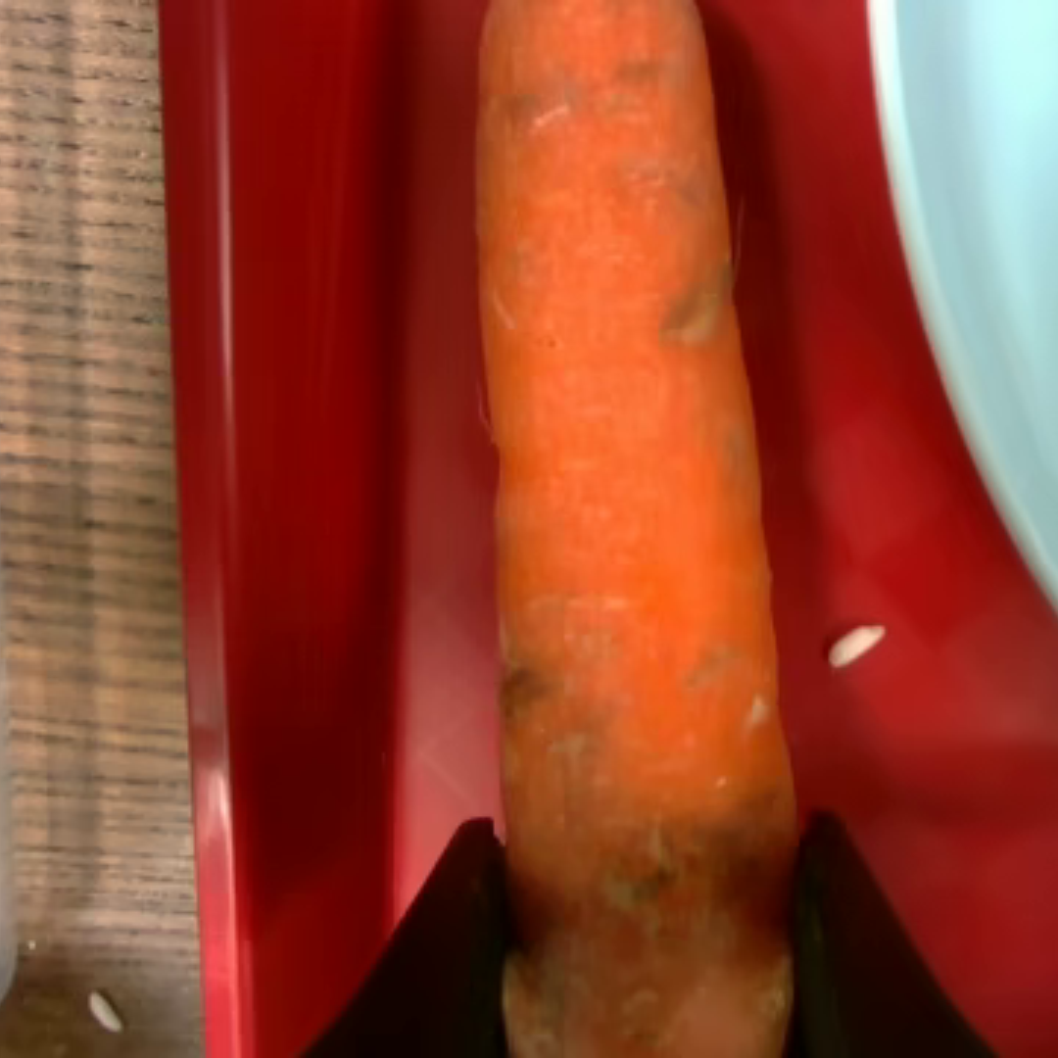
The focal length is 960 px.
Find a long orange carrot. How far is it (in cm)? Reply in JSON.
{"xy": [648, 794], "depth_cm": 7.5}
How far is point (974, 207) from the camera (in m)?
0.078
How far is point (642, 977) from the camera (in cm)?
7.5
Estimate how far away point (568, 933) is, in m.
0.076
